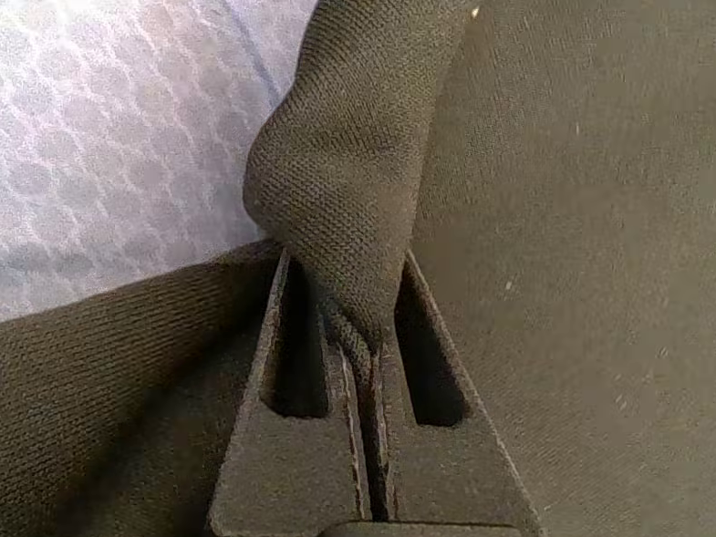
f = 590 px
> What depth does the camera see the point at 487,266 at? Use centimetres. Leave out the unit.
15.2
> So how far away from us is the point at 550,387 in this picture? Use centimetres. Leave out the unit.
16.1
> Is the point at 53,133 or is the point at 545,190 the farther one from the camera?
point at 545,190
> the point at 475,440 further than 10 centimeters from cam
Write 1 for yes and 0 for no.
0
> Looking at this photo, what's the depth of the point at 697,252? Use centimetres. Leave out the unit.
17.9
